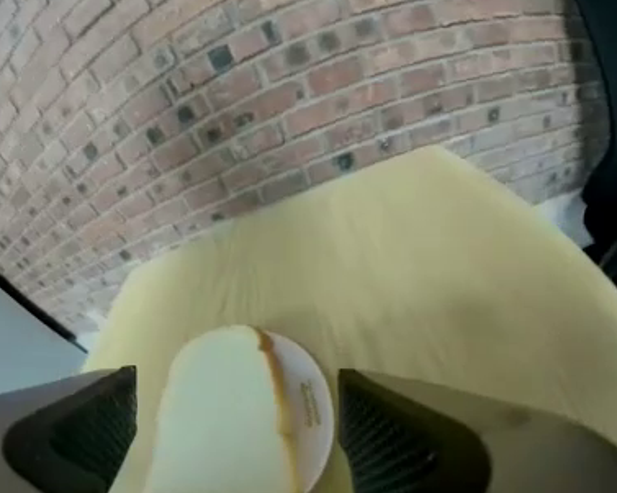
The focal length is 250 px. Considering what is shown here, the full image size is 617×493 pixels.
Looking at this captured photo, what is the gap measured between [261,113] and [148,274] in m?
0.403

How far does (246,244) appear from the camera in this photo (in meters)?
0.356

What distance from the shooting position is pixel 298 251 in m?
0.308

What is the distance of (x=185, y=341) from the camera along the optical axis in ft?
0.828

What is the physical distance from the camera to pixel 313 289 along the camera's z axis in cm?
25.7

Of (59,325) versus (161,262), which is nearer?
(161,262)

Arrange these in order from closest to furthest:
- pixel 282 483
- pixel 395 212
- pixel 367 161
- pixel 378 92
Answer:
pixel 282 483, pixel 395 212, pixel 378 92, pixel 367 161

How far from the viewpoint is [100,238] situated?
59.7 centimetres

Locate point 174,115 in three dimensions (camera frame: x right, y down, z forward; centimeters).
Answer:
(-26.9, -28.9, 44.2)

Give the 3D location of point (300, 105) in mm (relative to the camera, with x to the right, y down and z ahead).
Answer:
(-5, -289, 484)

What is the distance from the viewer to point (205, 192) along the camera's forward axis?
1.871 feet

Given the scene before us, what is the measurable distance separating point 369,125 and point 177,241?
58.4 centimetres

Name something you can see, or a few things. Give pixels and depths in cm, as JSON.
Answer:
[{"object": "plate", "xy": [319, 423], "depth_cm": 15.4}]

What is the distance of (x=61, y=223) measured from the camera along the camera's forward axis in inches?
21.03

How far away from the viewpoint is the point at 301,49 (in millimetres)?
416

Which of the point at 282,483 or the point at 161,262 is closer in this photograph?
the point at 282,483

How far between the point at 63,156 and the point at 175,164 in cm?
33.2

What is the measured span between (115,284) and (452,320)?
992mm
